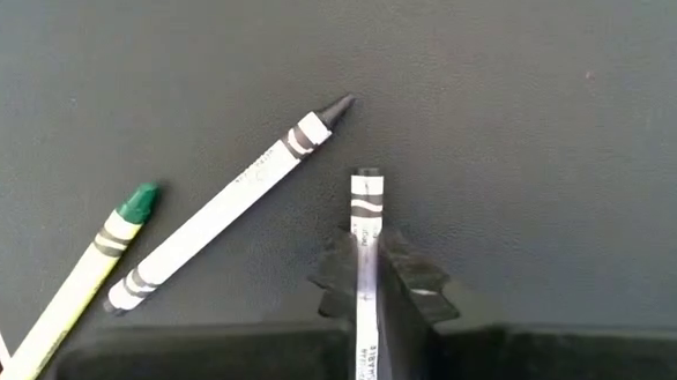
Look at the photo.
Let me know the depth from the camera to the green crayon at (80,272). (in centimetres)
10.3
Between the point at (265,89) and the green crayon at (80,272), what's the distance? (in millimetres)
72
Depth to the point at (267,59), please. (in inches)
4.2
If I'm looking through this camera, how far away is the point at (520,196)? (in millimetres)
108
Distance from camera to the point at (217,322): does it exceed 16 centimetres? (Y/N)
N
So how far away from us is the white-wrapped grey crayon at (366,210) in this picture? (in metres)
0.102
